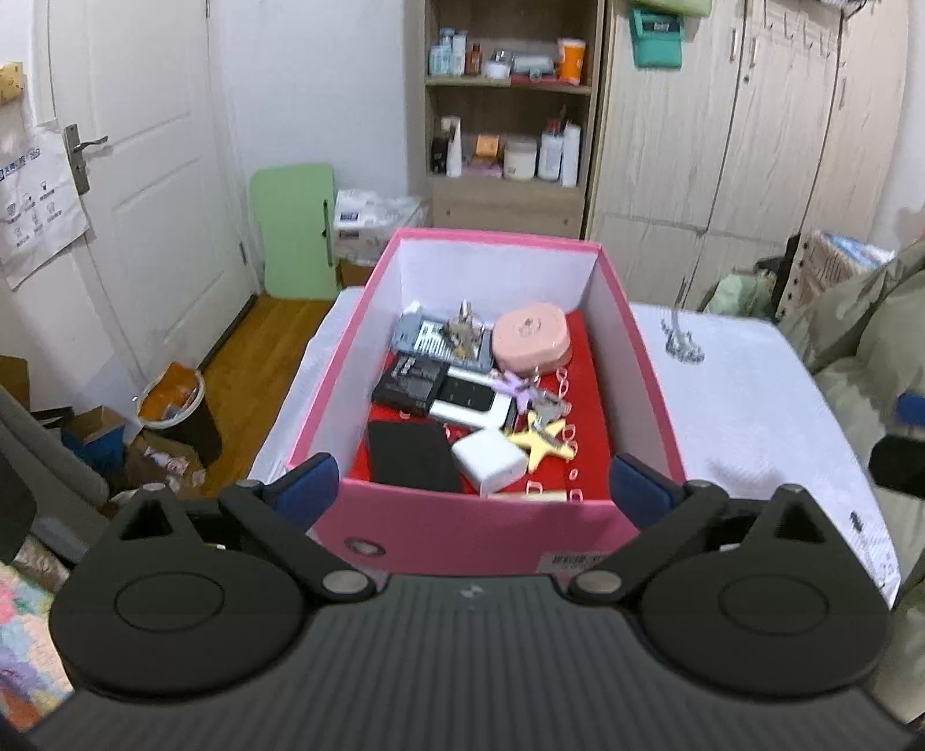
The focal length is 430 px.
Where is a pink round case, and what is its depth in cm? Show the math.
Position in the image: (531, 345)
Edges: (492, 347), (569, 332)
Size in pixels = √((569 − 492)² + (347 − 332)²) = 78 px
Physical size ≈ 7.3 cm
Depth = focal length × physical size / size in pixels = 430 × 7.3 / 78 = 40.2 cm
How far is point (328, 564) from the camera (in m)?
0.06
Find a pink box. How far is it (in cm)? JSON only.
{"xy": [462, 528], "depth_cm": 20.8}
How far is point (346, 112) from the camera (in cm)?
136.1
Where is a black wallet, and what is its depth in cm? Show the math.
Position in the image: (410, 454)
Edges: (369, 453), (454, 458)
Size in pixels = √((454 − 369)² + (458 − 453)²) = 85 px
Physical size ≈ 6.3 cm
Depth = focal length × physical size / size in pixels = 430 × 6.3 / 85 = 31.9 cm
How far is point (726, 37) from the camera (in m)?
0.76
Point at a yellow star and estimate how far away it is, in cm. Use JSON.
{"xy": [541, 442], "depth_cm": 32.9}
